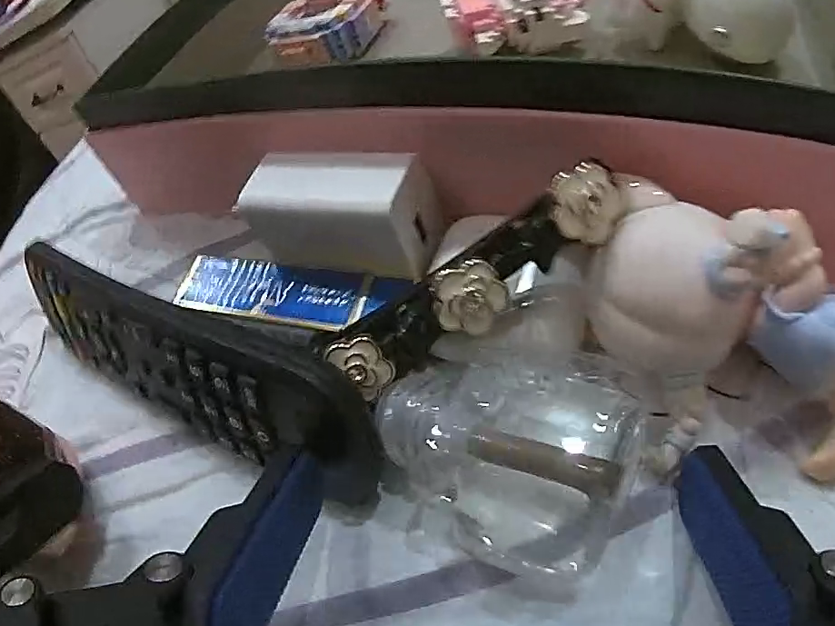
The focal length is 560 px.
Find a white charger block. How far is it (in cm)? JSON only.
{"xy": [335, 213], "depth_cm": 13.5}
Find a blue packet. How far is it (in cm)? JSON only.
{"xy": [272, 289], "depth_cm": 15.1}
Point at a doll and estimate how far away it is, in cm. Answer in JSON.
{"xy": [690, 277], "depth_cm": 10.5}
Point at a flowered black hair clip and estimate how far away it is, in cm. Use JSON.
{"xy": [463, 277], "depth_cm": 11.0}
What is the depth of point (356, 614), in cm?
10.9
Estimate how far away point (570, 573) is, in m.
0.108
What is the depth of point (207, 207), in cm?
18.7
